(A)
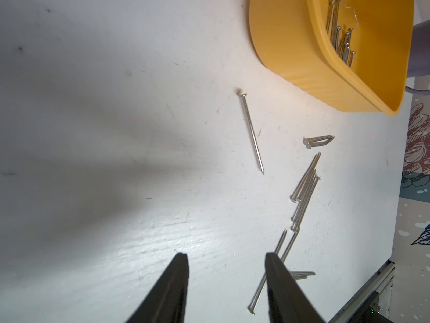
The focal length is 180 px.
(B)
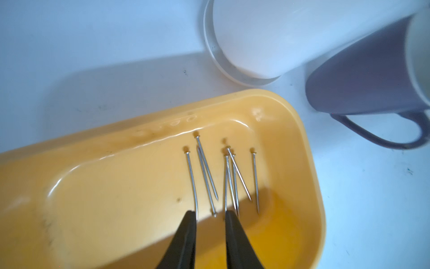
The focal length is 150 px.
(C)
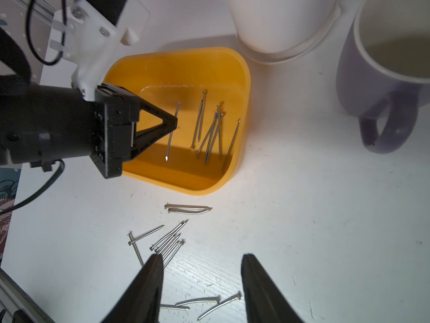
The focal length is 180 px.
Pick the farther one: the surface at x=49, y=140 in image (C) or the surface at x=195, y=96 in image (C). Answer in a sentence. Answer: The surface at x=195, y=96 in image (C) is farther.
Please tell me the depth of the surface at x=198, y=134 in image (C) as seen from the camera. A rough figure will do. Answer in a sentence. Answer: It's 28 centimetres away.
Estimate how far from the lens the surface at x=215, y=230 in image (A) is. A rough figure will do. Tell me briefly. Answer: Maybe 16 centimetres.
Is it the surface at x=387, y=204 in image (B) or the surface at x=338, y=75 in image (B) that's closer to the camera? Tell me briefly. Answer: Going with the surface at x=338, y=75 in image (B).
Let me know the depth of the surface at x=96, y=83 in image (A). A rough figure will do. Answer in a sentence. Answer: It's roughly 10 centimetres from the lens.
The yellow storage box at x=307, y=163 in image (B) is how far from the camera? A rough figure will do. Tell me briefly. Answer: 13 centimetres from the camera.
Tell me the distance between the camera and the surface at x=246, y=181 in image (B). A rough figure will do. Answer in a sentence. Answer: The depth is 19 centimetres.
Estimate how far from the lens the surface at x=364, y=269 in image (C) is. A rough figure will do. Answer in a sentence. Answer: It's roughly 20 centimetres from the lens.
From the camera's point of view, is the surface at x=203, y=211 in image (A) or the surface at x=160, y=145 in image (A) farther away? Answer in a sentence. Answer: My answer is the surface at x=203, y=211 in image (A).
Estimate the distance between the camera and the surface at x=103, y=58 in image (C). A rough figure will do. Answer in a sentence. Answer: The camera is 15 centimetres from the surface at x=103, y=58 in image (C).
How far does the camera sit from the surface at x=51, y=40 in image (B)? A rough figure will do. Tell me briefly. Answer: Somewhere near 14 centimetres.
